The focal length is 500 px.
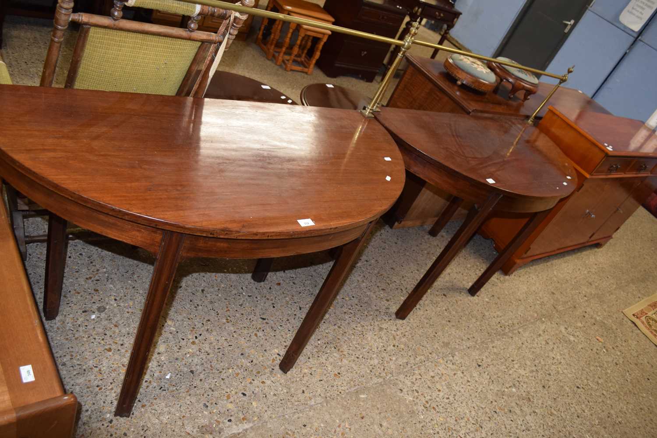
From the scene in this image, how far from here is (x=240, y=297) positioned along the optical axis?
2248 mm

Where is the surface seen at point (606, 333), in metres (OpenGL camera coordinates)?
(1.67, -0.69, -3.04)

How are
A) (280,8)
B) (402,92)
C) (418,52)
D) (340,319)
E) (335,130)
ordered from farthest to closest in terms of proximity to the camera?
(418,52) → (280,8) → (402,92) → (340,319) → (335,130)

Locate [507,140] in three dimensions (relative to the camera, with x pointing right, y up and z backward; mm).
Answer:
(872, 381, -2461)

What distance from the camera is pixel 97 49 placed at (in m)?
1.55

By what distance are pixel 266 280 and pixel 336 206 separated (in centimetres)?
105

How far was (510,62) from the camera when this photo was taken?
2762 millimetres

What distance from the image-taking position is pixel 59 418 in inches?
39.4

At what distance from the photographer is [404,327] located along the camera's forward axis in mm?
2453

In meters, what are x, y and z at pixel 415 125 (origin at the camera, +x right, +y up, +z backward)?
(0.37, 0.40, -2.17)

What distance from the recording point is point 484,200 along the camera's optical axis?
2.04m

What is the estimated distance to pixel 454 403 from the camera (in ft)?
7.17

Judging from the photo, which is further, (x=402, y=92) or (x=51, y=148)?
(x=402, y=92)

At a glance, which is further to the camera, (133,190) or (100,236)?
(100,236)

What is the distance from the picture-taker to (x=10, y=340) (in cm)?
107

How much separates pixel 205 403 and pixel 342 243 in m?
0.79

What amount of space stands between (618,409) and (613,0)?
4814mm

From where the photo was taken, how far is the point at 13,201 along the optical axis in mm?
1828

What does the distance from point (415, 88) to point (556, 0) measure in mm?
4252

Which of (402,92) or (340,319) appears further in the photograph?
(402,92)

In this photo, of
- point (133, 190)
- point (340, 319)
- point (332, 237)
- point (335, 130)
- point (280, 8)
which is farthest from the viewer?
point (280, 8)

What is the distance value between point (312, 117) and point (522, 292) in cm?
193

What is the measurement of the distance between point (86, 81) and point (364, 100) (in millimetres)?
1729
